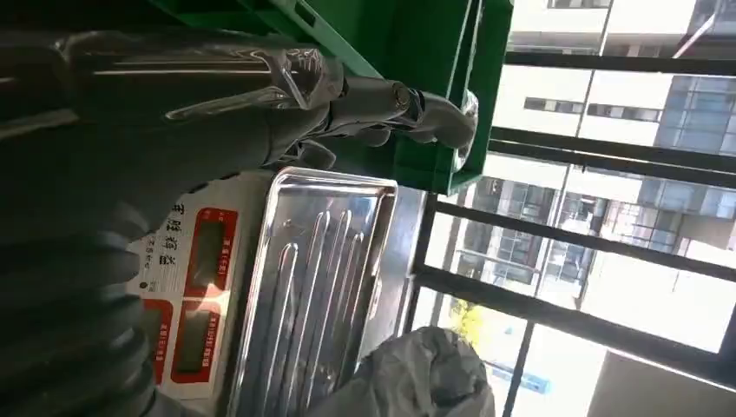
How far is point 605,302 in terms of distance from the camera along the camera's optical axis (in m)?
2.365

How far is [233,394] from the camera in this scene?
0.318m

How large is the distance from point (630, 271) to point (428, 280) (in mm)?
1347

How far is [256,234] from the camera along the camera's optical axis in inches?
11.77

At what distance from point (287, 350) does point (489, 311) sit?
267.6 centimetres

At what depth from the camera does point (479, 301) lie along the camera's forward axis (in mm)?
2744

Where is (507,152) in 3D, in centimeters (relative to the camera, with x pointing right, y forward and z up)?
(106.7, 284.0, 44.1)

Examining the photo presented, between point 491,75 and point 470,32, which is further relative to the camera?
point 491,75

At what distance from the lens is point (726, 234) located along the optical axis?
2.135 metres

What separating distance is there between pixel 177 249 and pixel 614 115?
3029 millimetres

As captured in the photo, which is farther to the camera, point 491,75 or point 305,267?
point 491,75

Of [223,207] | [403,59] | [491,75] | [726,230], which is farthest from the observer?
[726,230]

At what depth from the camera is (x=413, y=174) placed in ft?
2.190

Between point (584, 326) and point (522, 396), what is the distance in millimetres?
652

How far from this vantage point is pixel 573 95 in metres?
2.707

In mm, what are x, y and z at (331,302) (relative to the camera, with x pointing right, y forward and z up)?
(-40, 450, -110)

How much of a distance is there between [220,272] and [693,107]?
10.133ft

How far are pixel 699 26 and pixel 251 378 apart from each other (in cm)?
338.8

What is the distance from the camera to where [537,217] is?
2684 millimetres

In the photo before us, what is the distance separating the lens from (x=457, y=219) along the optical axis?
297.1cm

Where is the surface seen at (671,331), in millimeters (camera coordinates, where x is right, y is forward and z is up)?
(1752, 2139, -691)

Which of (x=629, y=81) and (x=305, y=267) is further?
(x=629, y=81)

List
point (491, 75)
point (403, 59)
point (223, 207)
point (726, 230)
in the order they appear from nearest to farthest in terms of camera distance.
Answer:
point (223, 207), point (403, 59), point (491, 75), point (726, 230)
